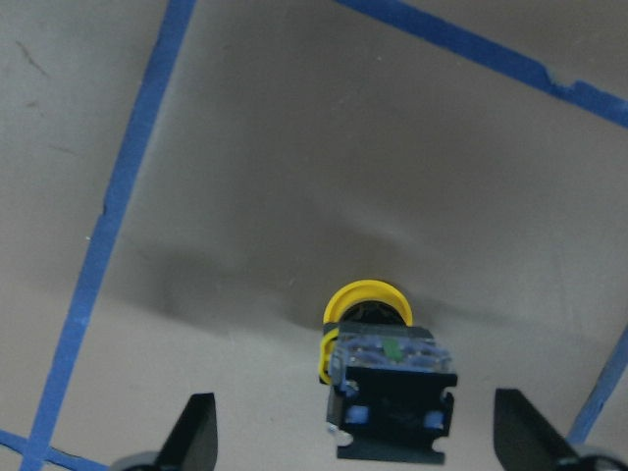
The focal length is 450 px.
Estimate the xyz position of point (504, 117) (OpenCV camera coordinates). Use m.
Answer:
(0.079, -0.051, 0.192)

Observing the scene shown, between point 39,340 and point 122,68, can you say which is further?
point 39,340

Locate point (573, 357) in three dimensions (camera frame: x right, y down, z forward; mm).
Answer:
(120, 56, 213)

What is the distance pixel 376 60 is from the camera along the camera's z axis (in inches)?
7.39

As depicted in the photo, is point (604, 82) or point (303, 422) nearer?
point (604, 82)

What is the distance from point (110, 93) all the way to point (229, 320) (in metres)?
0.110

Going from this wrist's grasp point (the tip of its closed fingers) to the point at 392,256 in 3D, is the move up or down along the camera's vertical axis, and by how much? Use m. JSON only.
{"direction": "up", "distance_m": 0.049}

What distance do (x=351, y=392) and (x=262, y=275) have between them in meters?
0.083

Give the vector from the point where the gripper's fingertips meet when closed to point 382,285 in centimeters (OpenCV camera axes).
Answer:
(1.7, -3.6, 4.2)

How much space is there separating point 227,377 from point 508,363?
13.2cm

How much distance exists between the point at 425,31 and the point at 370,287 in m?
0.110

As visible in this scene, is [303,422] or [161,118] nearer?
[161,118]

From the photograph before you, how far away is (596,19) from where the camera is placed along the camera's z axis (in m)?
0.185

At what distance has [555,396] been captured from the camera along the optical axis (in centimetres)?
21.7

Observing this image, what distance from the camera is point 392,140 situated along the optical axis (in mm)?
194

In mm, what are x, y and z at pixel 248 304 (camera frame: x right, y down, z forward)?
(-31, 31, 207)

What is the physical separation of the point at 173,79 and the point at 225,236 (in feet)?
0.226

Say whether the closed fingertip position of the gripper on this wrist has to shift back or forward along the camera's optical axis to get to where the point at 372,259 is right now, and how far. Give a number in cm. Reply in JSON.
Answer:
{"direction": "forward", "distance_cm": 4.3}

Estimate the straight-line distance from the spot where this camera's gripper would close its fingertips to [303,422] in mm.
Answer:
68

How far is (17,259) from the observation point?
0.202m

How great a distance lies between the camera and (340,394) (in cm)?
13.6

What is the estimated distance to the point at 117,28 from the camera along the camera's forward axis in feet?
0.607

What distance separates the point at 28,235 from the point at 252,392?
0.123 metres

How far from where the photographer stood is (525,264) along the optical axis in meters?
0.204

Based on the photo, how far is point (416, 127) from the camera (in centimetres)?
19.3
